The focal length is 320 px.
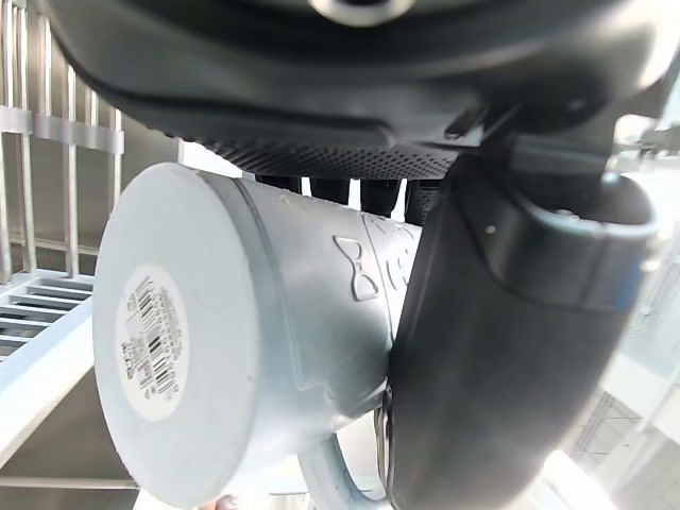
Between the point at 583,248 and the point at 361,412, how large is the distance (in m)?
0.056

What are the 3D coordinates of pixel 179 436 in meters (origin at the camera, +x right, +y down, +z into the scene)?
(-0.036, 0.035, 0.066)

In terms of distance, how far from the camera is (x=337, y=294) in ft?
0.219

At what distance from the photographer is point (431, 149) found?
2.39 inches

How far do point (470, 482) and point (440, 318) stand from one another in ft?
0.120

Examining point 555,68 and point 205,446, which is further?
point 205,446

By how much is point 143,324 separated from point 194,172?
36mm

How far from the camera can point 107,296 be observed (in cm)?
8.0

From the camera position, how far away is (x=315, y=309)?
0.062 metres

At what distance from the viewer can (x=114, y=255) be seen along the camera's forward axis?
0.077m

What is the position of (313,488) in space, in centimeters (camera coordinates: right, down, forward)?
(-1.0, 5.3, 7.7)

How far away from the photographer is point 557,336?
0.169 feet

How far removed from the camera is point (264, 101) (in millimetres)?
47

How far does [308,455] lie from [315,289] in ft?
0.141

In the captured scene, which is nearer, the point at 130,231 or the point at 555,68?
the point at 555,68

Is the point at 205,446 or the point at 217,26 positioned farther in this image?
the point at 205,446

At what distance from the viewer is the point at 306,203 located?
0.074 metres

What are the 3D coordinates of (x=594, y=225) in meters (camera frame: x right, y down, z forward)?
(0.036, -0.006, 0.047)

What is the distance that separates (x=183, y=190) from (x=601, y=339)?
79 mm

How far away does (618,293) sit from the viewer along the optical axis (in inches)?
1.95

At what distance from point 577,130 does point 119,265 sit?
0.318ft
